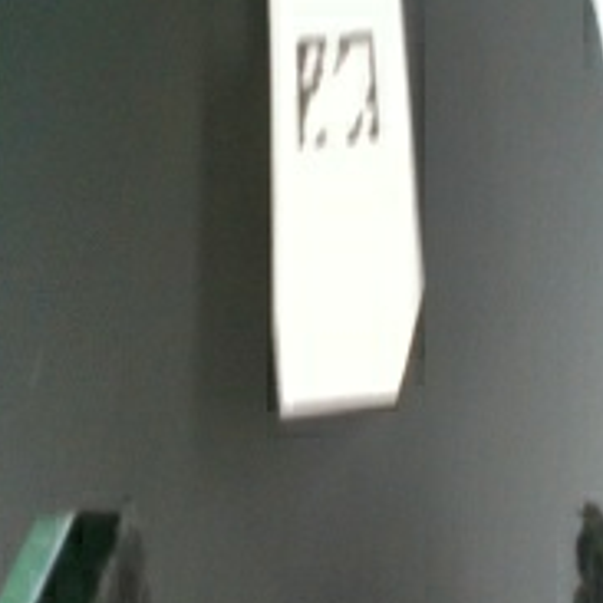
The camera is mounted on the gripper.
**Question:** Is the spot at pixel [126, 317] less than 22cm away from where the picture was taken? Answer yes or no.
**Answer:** yes

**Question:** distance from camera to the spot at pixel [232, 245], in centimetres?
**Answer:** approx. 14.9cm

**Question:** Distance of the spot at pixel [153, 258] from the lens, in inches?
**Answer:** approx. 5.9in

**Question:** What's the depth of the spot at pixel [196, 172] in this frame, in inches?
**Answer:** approx. 6.0in

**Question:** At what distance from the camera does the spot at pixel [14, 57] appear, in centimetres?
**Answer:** approx. 16.6cm

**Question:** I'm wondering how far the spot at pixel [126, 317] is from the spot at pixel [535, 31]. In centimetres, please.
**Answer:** approx. 13.1cm

